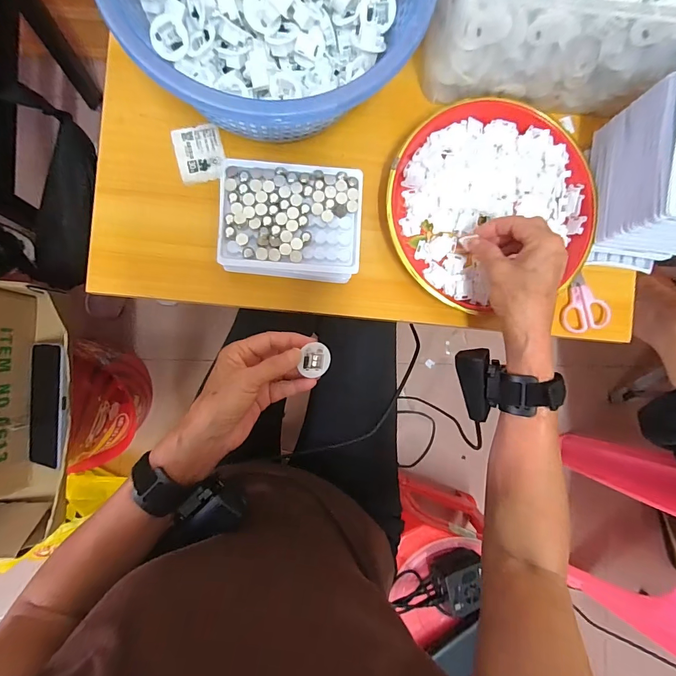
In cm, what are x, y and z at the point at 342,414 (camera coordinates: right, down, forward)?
(0.4, 9.4, 44.9)

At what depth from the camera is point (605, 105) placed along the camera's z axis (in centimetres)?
44.1

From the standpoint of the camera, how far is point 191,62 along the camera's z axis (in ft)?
1.192

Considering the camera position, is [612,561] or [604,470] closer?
[604,470]

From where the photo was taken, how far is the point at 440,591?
60.2cm

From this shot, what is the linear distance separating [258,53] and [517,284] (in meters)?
0.319

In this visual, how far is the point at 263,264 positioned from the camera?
0.346 m

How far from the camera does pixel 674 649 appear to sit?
2.334 ft

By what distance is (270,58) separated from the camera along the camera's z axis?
37.6 centimetres

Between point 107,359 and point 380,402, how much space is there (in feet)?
1.724

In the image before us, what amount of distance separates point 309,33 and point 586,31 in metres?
0.237

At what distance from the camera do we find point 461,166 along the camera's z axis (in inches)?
16.42

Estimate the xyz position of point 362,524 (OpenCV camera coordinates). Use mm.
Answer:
(26, 212, 415)

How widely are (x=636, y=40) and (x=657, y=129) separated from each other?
0.073 metres

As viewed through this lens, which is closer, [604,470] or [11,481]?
[11,481]

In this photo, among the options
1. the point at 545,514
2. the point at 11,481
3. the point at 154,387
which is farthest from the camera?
the point at 154,387

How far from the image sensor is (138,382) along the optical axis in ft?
2.487

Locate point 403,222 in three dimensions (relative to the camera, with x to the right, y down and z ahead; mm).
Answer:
(67, -122, 415)

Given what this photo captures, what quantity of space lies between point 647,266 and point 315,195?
38.8 centimetres

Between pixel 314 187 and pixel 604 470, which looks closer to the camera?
pixel 314 187

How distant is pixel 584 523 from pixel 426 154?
3.258 feet

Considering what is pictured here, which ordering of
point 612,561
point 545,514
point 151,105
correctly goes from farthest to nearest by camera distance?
point 612,561, point 151,105, point 545,514

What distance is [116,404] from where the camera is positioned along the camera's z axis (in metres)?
0.647
